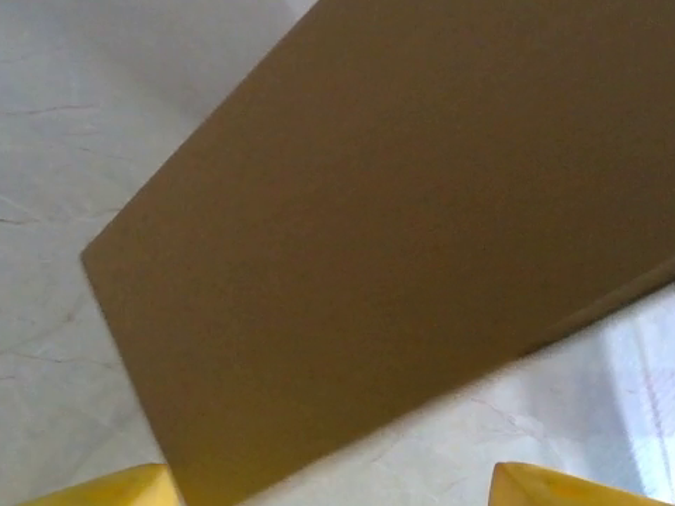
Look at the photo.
> Which one is farther, camera-wise: point (14,420) or point (609,347)?
Point (609,347)
> Relative to the camera, is point (471,349) farther off than point (89,97)? (yes/no)
No
> Which is farther out, point (508,326) or point (34,484)?
Point (34,484)
> Depth of point (473,451) from the viewer? (Unit: cm)
23.8 centimetres
> Can you measure point (471,349) to point (473,451)? (Unit: cm)
18.9 centimetres
> Tell me the distance between point (34,484) and point (609,347). (Unit: cm)
39.4 centimetres
